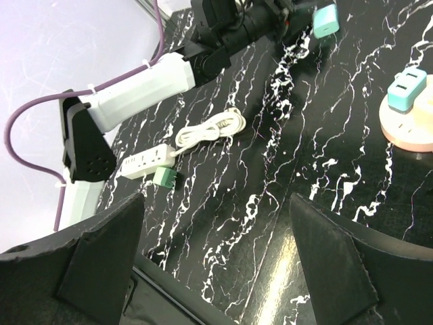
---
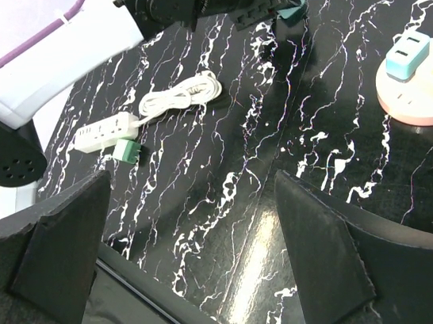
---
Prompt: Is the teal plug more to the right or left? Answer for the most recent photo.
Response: Left

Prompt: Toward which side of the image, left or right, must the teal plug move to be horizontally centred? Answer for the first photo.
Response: Left

